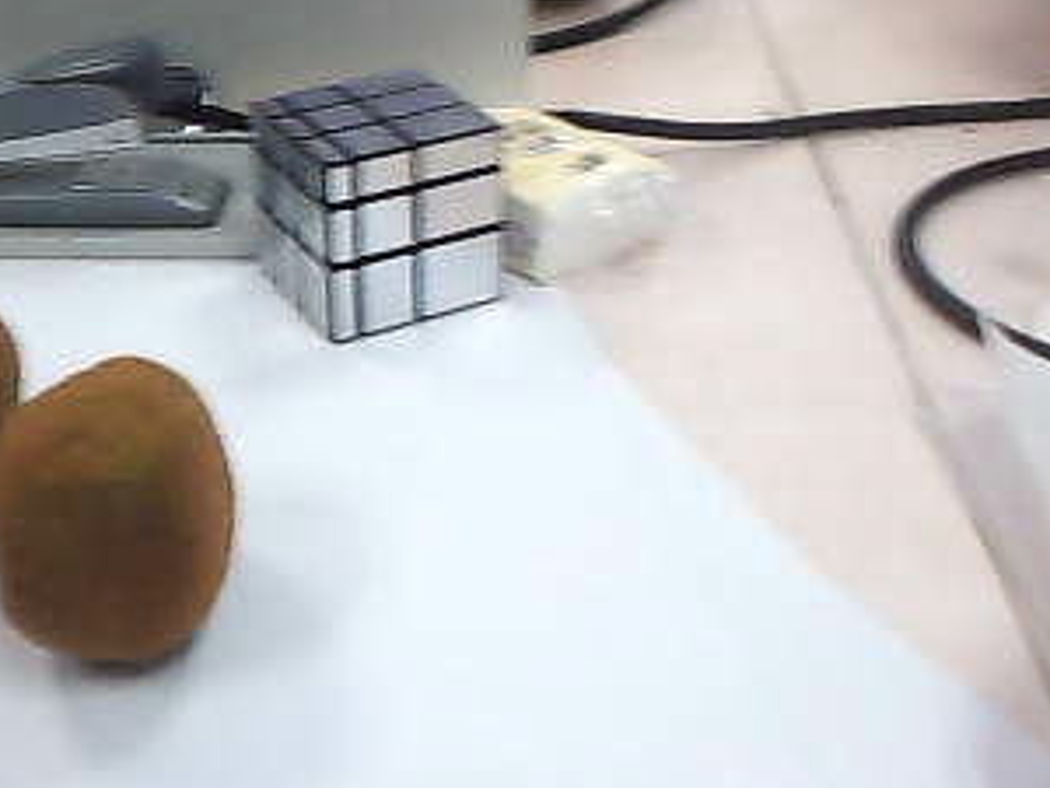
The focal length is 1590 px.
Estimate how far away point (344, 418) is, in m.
0.427
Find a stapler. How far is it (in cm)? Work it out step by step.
Position in the image: (47, 145)
Edges: (19, 73), (26, 227)
Apparent span = sqrt((26 - 19)^2 + (227 - 73)^2) = 154 px
True span ≈ 5.1 cm
Depth = focal length * true span / apparent span = 1590 * 5.1 / 154 = 52.7 cm
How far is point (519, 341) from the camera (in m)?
0.460
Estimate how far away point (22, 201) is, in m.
0.528
